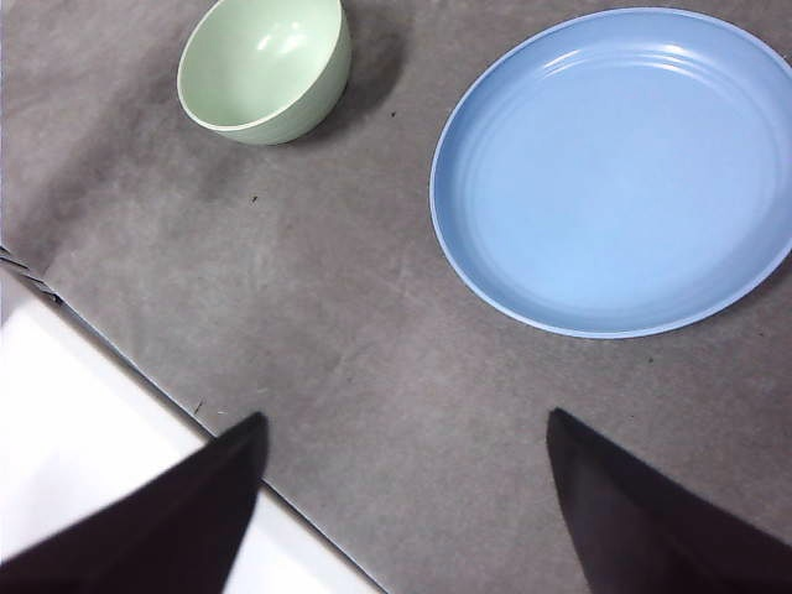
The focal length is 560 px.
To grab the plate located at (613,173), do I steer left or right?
right

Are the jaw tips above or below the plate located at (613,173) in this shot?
below

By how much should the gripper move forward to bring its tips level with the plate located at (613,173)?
22.8 centimeters

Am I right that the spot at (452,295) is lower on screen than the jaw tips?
no

